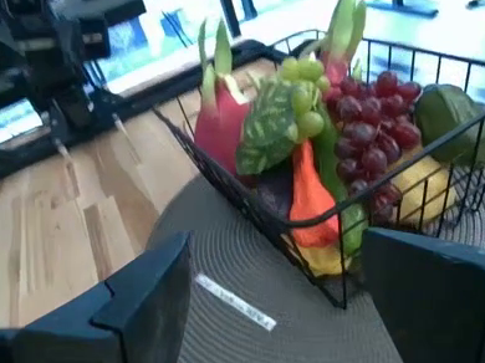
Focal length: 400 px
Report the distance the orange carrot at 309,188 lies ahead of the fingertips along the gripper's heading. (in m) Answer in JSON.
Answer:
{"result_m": 0.178}
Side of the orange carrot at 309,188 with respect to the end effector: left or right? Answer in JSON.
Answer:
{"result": "right"}
